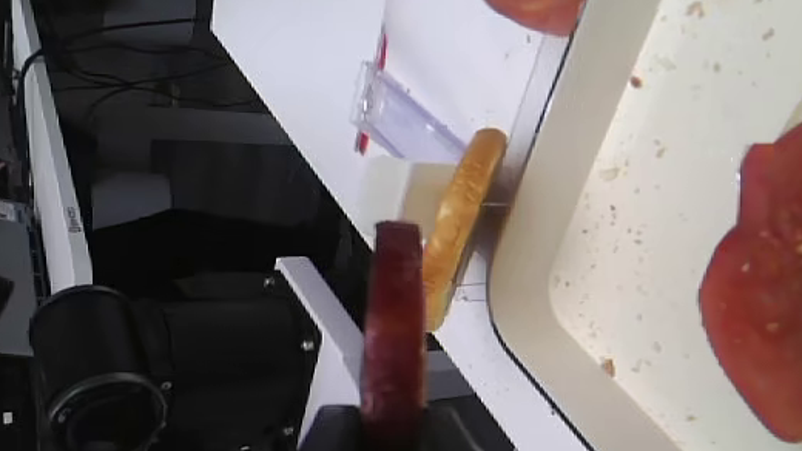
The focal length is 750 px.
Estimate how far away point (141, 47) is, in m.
2.822
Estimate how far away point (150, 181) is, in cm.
320.8
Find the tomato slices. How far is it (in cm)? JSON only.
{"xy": [795, 298], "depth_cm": 18.6}
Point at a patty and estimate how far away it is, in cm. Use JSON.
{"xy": [397, 359], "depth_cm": 11.0}
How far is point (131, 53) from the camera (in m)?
2.797
